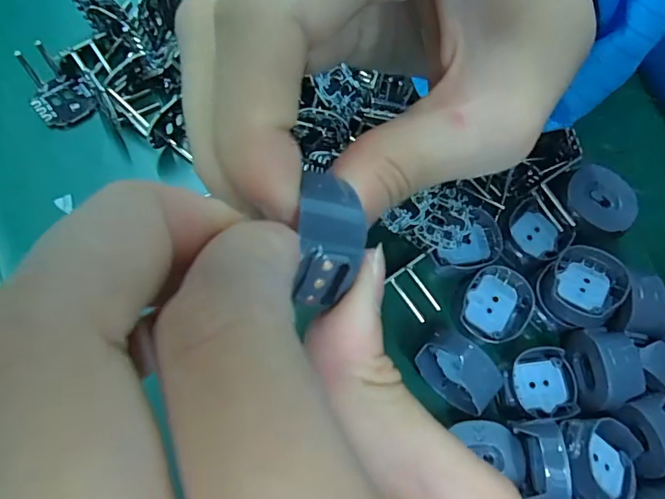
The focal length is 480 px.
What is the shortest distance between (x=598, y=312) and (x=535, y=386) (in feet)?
0.113

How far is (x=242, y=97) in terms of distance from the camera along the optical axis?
3.03 inches

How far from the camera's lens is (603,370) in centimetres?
16.6

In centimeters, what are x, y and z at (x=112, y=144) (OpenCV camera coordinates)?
(-8.9, -4.2, 19.2)

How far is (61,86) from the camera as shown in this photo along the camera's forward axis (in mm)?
195

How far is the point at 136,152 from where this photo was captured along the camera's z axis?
194 mm

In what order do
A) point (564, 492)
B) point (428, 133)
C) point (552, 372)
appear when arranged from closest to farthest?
point (428, 133) < point (564, 492) < point (552, 372)

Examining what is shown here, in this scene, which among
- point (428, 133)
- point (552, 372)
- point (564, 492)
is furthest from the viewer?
point (552, 372)

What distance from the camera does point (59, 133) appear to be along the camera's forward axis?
0.622 feet

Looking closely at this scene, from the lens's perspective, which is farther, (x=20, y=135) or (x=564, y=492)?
(x=20, y=135)

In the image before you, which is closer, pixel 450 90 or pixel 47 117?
pixel 450 90

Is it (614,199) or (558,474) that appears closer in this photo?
(558,474)

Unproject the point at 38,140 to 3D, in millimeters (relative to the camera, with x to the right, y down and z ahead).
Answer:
(-116, -43, 187)

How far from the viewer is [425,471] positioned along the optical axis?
3.13 inches

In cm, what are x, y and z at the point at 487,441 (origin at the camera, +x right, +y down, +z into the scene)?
(5.1, 6.3, 15.7)

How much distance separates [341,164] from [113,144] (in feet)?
0.414

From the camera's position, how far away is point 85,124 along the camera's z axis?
0.191 metres

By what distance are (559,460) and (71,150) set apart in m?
0.206

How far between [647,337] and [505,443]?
2.54 inches

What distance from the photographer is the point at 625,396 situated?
0.522 feet

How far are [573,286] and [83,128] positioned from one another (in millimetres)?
198

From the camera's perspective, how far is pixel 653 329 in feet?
0.553
